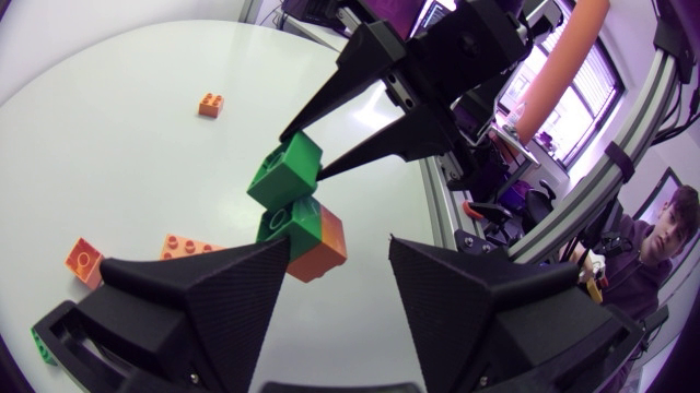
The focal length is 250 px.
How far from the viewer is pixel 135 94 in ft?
0.93

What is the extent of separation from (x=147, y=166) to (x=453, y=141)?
0.981ft

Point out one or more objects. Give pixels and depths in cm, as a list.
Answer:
- orange brick (323, 246): 11.6 cm

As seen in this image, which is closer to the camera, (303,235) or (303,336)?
(303,235)

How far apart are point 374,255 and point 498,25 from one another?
252 millimetres

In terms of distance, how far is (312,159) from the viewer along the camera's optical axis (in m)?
0.12

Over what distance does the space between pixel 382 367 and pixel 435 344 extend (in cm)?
15.9

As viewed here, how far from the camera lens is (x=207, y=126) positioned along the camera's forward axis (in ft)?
1.01

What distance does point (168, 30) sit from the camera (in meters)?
0.51

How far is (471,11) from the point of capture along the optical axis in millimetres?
91

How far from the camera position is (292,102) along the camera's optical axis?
45.1cm

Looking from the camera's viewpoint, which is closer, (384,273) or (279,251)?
(279,251)

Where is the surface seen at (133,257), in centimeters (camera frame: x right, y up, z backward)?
(-17.9, -6.9, -15.4)

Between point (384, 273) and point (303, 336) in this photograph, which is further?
point (384, 273)

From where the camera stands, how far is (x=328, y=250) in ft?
0.39

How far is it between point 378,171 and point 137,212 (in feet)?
1.12

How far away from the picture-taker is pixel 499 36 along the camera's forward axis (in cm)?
9.1

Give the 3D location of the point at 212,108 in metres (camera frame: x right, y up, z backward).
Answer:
(-0.182, 0.101, -0.317)
